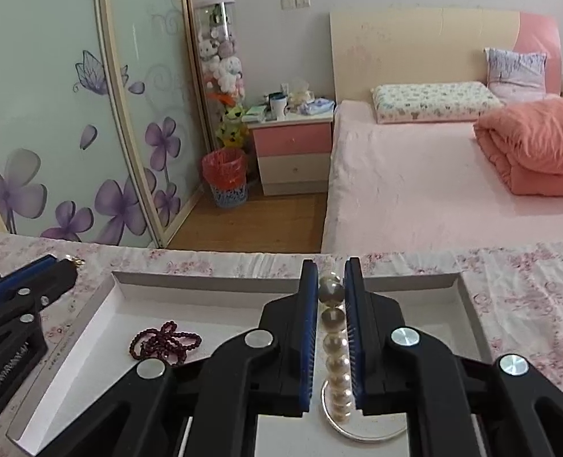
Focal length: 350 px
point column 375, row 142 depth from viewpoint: 1408 mm
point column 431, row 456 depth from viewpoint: 46 mm
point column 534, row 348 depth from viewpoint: 211 mm
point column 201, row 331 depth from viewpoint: 295 mm
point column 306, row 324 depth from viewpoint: 91 mm
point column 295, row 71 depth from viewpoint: 2016 mm
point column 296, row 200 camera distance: 2001 mm
